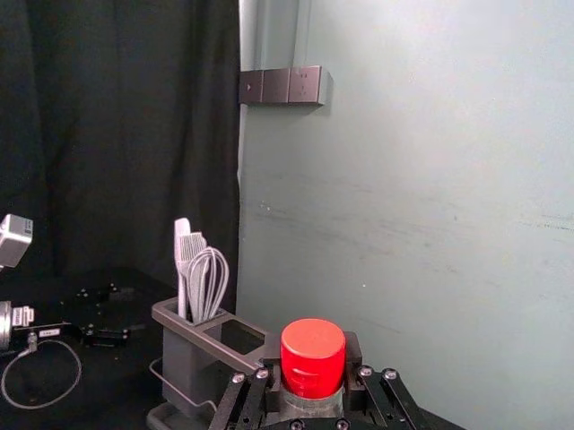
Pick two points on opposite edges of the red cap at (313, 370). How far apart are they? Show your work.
Physical span ≈ 2.9 cm
Opposite edges: (313, 319), (313, 398)
Span in the image = 398 - 319 = 79 px
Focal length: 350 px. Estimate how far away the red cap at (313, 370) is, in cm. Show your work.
Depth = focal length * physical span / span in the image = 350 * 2.9 / 79 = 12.8 cm
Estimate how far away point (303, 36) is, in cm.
88.6
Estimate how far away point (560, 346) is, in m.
0.65
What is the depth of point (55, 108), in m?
0.77
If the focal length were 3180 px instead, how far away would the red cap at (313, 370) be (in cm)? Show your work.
Depth = focal length * physical span / span in the image = 3180 * 2.9 / 79 = 116.7 cm
